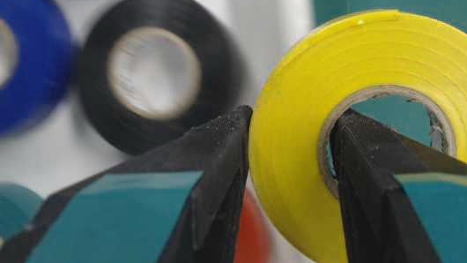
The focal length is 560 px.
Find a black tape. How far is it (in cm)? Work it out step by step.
Position in the image: (132, 132)
Opposite edges: (83, 104), (225, 29)
Size in the image = sqrt((225 - 83)**2 + (104 - 29)**2) = 161 px
Real size ~ 6.9 cm
Distance from the camera = focal length * real size / size in the image = 560 * 6.9 / 161 = 24.0 cm
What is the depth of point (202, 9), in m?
0.233
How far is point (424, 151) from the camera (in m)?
0.107
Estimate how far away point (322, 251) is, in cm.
13.6
